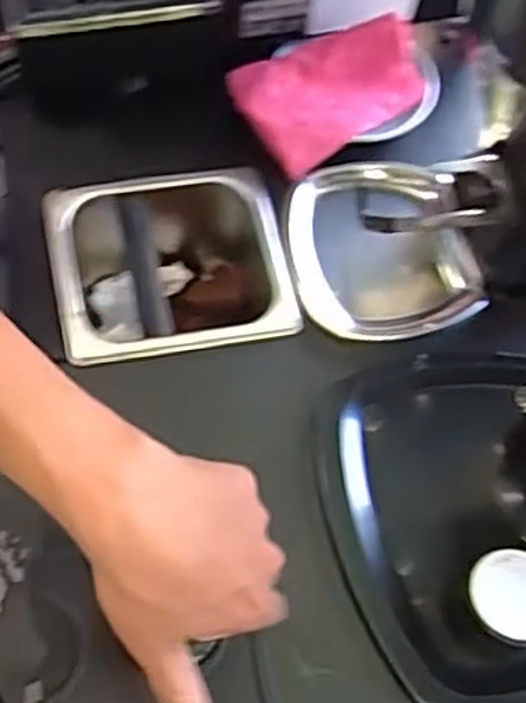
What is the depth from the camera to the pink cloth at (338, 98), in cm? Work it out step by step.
Edge pixels: (238, 114), (413, 27)
Actual size parallel to the image plane: about 16.2 cm
Size in the image = sqrt((413 - 238)^2 + (114 - 27)^2) = 195 px
Focal length: about 840 px
Distance from the camera = focal length * actual size / size in the image = 840 * 16.2 / 195 = 69.8 cm
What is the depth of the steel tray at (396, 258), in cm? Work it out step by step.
Edge pixels: (288, 257), (476, 258)
Actual size parallel to the image plane: about 15.8 cm
Size in the image = sqrt((476 - 288)^2 + (258 - 257)^2) = 188 px
Distance from the camera = focal length * actual size / size in the image = 840 * 15.8 / 188 = 70.6 cm
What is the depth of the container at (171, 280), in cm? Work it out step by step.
Edge pixels: (51, 282), (284, 249)
Actual size parallel to the image plane: about 19.7 cm
Size in the image = sqrt((284 - 51)^2 + (282 - 249)^2) = 235 px
Distance from the camera = focal length * actual size / size in the image = 840 * 19.7 / 235 = 70.4 cm
